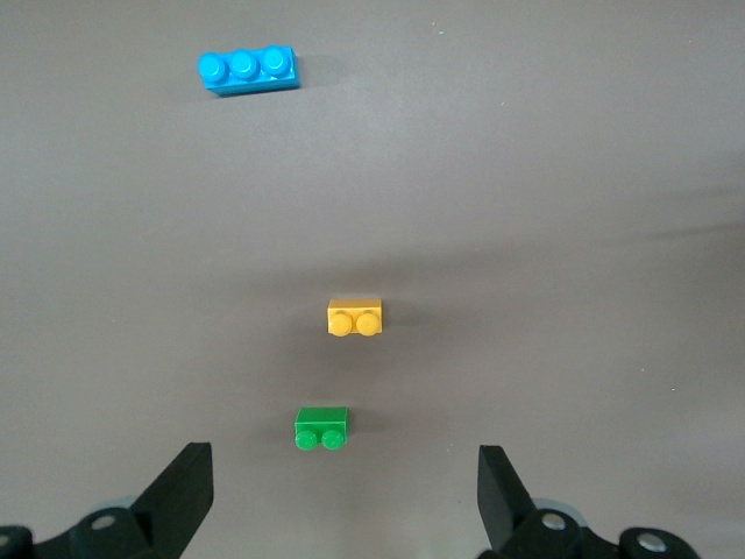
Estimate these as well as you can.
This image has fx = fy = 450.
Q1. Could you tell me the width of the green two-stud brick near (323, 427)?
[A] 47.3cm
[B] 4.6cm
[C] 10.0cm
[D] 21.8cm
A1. [B]

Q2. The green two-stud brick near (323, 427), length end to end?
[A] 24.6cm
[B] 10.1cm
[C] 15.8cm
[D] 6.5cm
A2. [D]

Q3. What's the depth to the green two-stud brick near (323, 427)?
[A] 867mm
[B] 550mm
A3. [B]

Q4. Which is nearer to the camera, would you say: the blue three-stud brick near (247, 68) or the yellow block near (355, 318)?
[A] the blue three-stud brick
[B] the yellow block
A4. [A]

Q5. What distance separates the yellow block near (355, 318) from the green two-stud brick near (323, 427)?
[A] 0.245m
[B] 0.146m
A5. [B]

